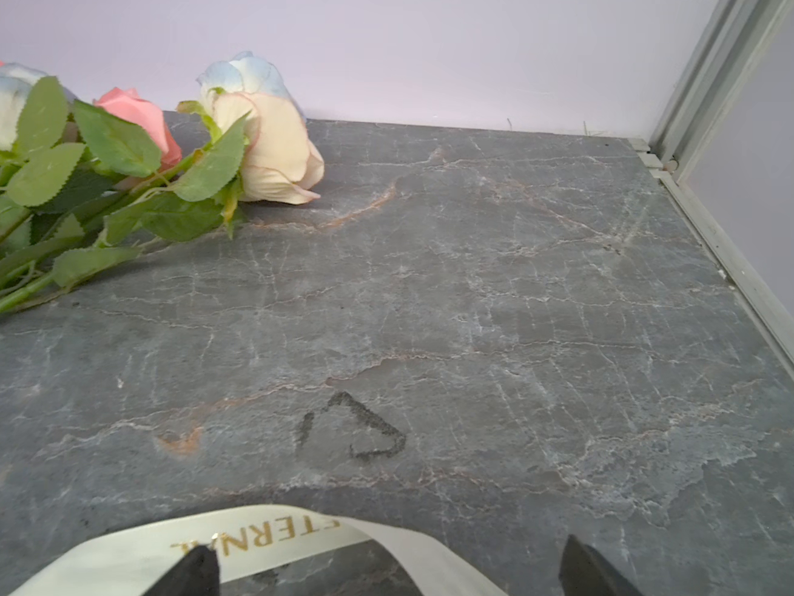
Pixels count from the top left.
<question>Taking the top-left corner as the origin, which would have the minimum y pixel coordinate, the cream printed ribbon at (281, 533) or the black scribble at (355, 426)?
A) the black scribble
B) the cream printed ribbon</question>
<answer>A</answer>
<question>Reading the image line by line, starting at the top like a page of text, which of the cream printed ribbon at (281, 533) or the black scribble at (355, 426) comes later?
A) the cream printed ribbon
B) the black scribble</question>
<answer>A</answer>
